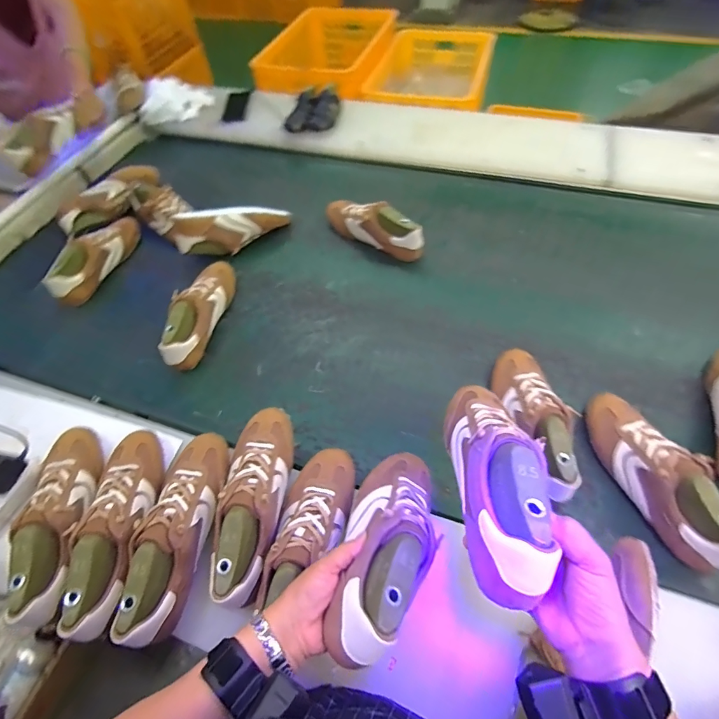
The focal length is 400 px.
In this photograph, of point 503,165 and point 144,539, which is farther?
point 503,165

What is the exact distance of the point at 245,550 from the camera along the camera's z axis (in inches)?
19.09

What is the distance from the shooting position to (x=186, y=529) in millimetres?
500

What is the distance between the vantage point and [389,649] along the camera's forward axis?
48.4cm

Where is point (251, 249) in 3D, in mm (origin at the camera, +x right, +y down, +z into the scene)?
(-256, -263, 958)

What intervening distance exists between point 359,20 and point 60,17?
1213mm

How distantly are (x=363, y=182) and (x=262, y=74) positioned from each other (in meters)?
0.780

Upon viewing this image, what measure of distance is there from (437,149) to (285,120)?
1.441 feet

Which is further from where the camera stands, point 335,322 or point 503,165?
point 503,165

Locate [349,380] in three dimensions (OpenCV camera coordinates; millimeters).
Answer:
(-20, 38, 749)

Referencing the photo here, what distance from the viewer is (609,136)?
103.9cm

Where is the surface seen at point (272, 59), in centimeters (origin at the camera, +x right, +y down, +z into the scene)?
(-33.4, -114.4, 153.5)

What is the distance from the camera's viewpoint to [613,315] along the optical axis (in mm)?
788

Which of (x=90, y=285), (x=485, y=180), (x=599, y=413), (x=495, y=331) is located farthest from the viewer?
(x=485, y=180)

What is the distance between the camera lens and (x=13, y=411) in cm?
70.9

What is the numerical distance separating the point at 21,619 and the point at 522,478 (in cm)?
57.7

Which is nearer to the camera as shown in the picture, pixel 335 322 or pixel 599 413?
pixel 599 413

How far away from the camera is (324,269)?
2.975 feet

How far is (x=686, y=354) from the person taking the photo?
2.382 feet

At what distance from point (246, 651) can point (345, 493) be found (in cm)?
22.2

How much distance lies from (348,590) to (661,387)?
0.654 metres

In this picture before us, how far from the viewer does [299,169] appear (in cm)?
114.4

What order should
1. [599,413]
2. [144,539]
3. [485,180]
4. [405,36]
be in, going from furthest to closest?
1. [405,36]
2. [485,180]
3. [599,413]
4. [144,539]
